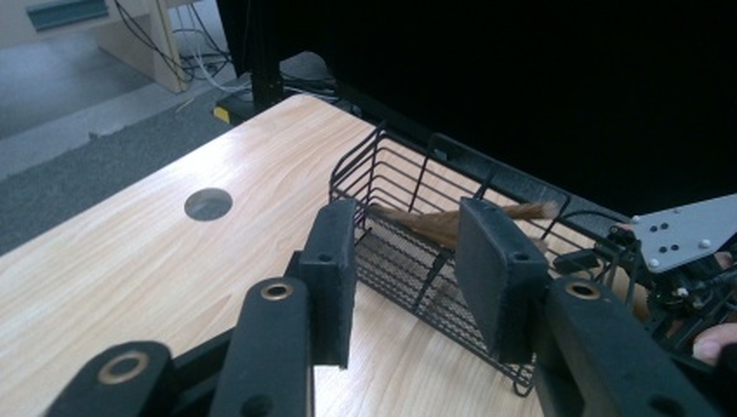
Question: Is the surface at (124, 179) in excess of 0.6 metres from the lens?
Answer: Yes

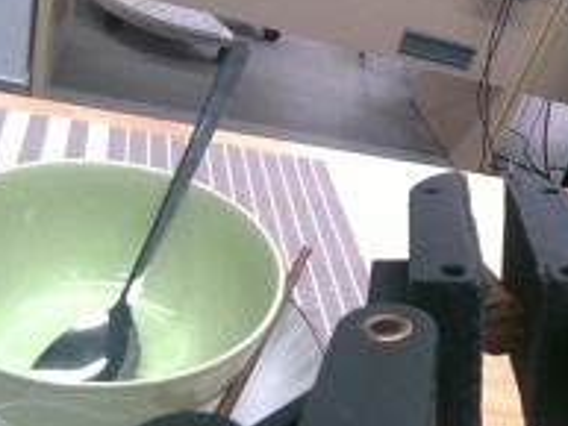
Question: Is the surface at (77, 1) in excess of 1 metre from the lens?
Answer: Yes

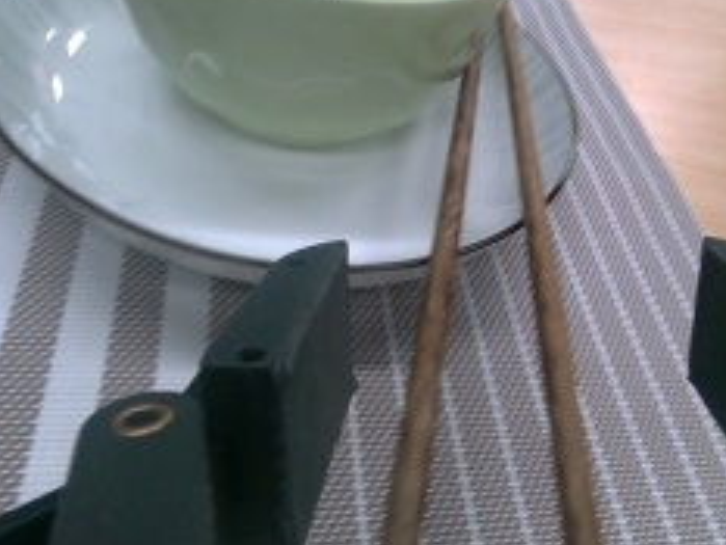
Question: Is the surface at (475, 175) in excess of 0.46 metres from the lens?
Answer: No

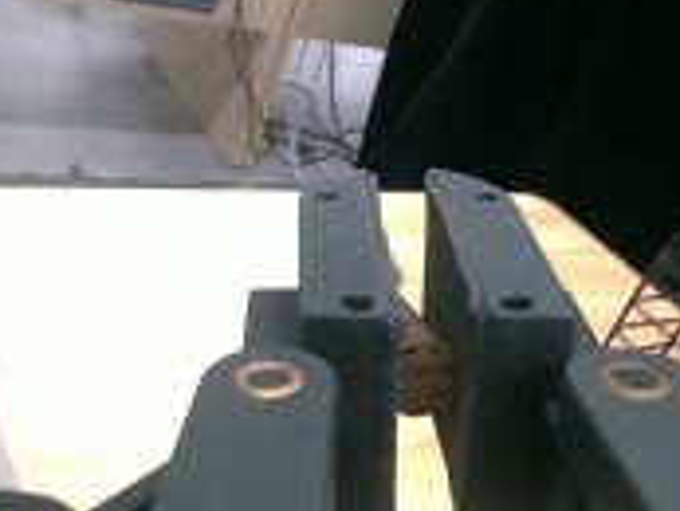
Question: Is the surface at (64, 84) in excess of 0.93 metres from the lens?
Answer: Yes

